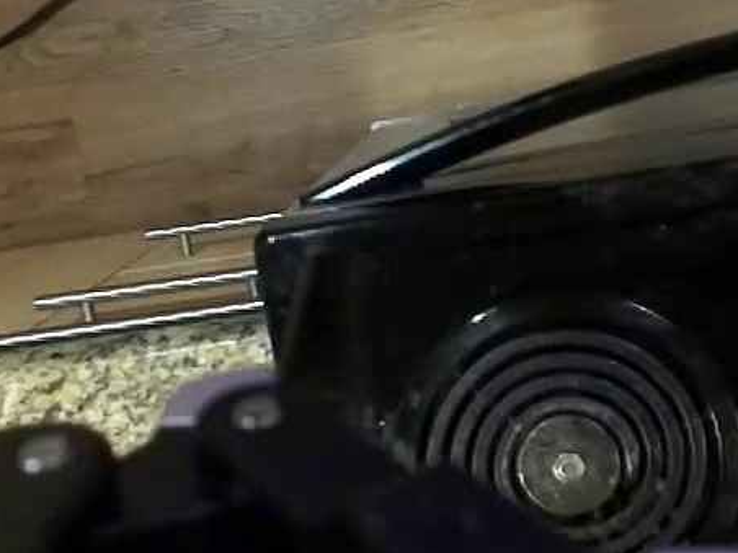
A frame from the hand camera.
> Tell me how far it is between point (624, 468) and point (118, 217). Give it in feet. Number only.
3.4
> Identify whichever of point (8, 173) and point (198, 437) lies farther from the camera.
point (8, 173)
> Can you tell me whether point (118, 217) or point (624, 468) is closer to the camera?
point (624, 468)
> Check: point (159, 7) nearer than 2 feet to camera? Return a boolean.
False
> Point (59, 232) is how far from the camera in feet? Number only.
5.2
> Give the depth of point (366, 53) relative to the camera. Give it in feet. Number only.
4.9
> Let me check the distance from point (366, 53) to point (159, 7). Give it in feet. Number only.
0.9
